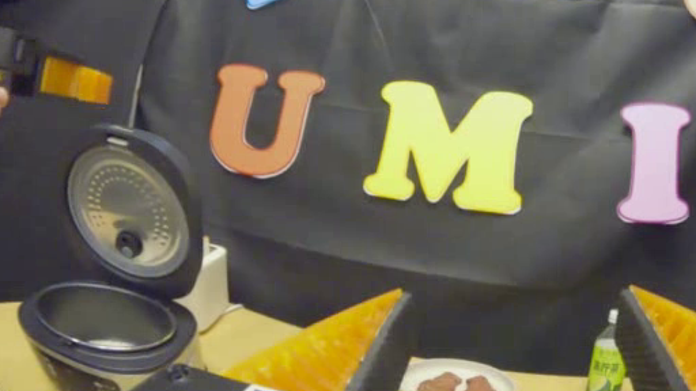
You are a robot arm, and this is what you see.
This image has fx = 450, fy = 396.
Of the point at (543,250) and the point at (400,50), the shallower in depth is the point at (543,250).
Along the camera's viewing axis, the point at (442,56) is 99.9 centimetres out.
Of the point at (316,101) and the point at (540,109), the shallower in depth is the point at (540,109).
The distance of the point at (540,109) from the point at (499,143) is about 13.4 centimetres.
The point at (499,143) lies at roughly 94.1 centimetres from the camera.
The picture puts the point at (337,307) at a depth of 102.6 centimetres.
